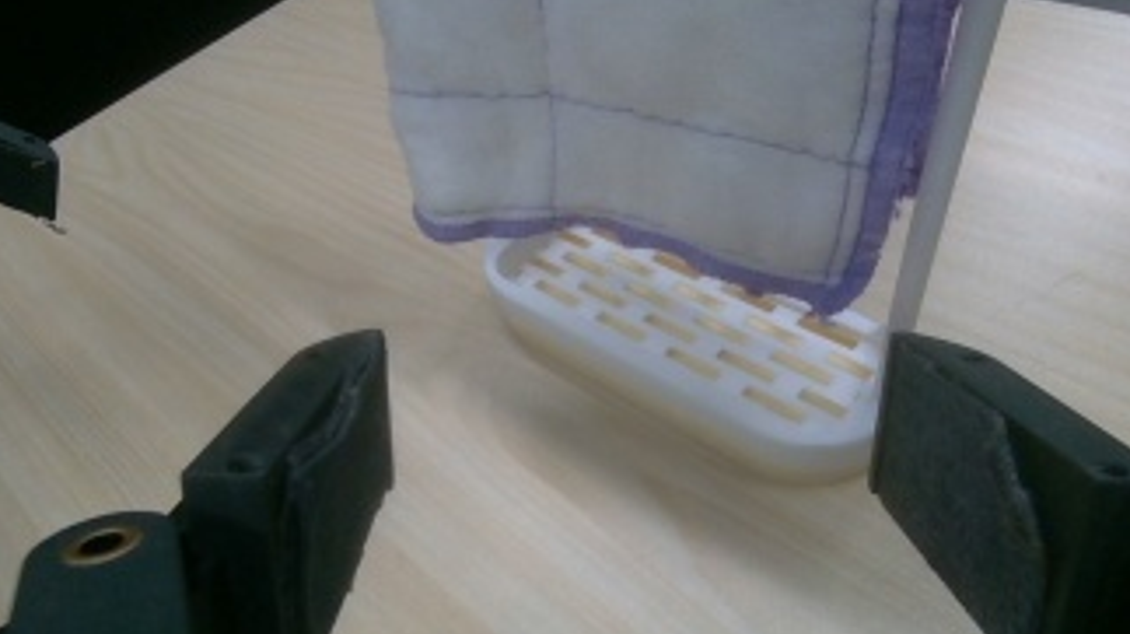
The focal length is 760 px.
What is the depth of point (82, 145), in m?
0.459
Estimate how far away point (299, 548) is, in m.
0.069
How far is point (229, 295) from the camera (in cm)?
34.9
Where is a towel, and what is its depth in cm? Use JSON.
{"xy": [662, 61], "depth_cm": 17.3}
